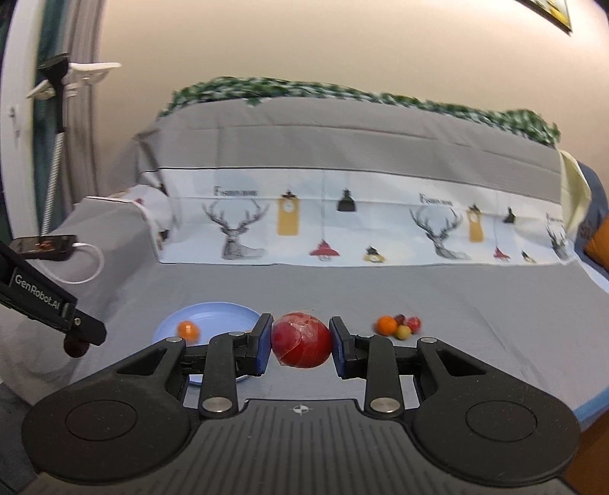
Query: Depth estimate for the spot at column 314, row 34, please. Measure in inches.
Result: About 30.7 inches
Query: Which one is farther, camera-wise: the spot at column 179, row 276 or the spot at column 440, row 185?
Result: The spot at column 440, row 185
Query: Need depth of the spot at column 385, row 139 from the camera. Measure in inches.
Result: About 30.4 inches
